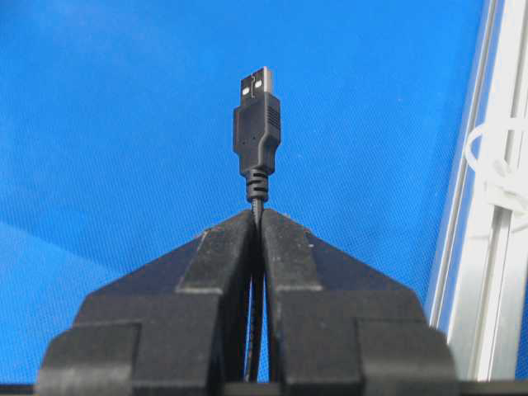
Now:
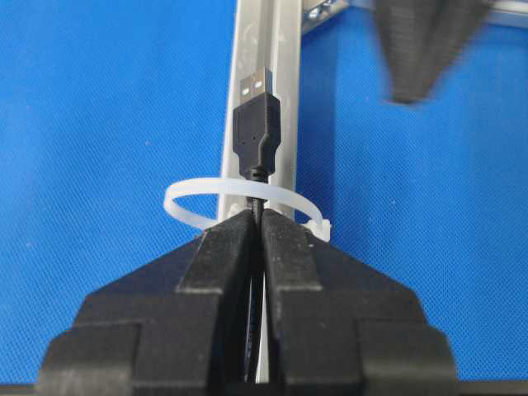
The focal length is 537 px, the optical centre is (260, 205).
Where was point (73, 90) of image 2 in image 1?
[343, 32]
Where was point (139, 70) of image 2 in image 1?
[399, 29]
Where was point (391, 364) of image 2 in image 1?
on the gripper
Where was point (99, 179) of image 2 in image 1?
[359, 109]
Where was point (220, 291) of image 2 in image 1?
on the gripper
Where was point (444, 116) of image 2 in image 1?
out of view
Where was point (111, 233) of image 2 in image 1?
[365, 154]
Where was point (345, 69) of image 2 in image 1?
out of view
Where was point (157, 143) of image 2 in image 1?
[409, 92]
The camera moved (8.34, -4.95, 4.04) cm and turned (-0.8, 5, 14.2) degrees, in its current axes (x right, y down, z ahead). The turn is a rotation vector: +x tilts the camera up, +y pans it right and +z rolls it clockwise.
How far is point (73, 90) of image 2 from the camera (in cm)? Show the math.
Same point in image 1: (343, 32)
Lens distortion: small
Corrected for the turn = (343, 32) rotated by (0.8, -5, -14.2) degrees = (251, 16)
Parallax in x = 251 − 73 = 178 px
Pixels from centre = 251 − 260 = -9 px
Depth = (focal length × move right − pixels from centre × move ahead) / parallax = (537 × 8.34 − (-9) × 4.04) / 178 = (4478.58 − (-36.36)) / 178 = 4514.94 / 178 = 25.4 cm
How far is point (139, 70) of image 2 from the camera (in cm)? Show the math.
Same point in image 1: (399, 29)
Lens distortion: small
Corrected for the turn = (399, 29) rotated by (0.8, -5, -14.2) degrees = (304, 1)
Parallax in x = 304 − 139 = 165 px
Pixels from centre = 304 − 260 = 44 px
Depth = (focal length × move right − pixels from centre × move ahead) / parallax = (537 × 8.34 − 44 × 4.04) / 165 = (4478.58 − 177.76) / 165 = 4300.82 / 165 = 26.1 cm
